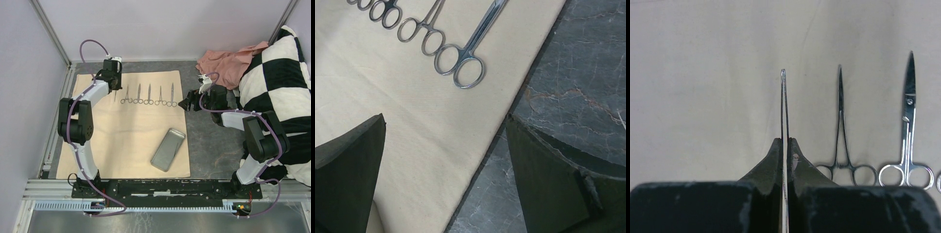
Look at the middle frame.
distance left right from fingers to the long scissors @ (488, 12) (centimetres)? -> right by 3.9
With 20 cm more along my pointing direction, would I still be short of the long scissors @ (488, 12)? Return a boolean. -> False
